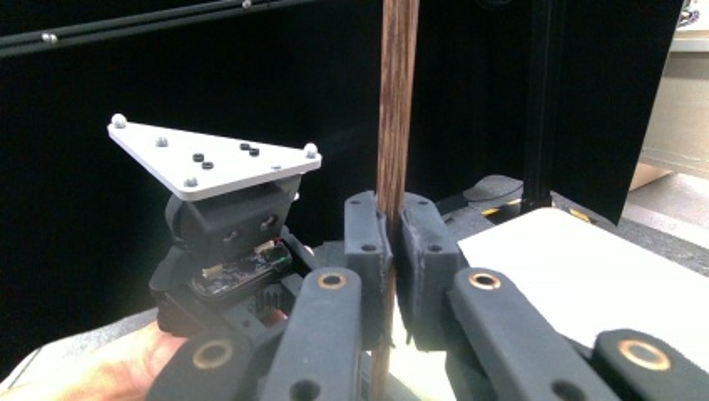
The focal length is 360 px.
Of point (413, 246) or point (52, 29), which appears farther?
point (52, 29)

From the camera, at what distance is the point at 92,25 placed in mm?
853

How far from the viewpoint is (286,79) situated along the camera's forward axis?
1.131m

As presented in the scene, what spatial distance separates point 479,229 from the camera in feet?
5.077

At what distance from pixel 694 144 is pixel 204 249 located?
172.4 cm

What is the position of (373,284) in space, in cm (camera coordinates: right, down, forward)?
(0.4, 1.8, 7.8)

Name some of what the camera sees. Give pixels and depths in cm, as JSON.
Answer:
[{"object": "stick", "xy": [397, 101], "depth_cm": 9.1}]

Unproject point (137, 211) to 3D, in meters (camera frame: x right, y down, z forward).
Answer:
(-0.643, 0.033, 1.079)

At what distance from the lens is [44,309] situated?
3.557 ft

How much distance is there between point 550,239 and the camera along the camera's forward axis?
509 mm

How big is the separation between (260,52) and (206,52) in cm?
14.9

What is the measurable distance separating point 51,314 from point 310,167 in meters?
1.358

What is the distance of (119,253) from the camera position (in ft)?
3.621

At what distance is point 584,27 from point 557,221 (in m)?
0.975

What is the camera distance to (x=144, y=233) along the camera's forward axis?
111.2 cm

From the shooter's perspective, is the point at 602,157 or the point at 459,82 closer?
the point at 602,157

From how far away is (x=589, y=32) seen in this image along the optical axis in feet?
3.818
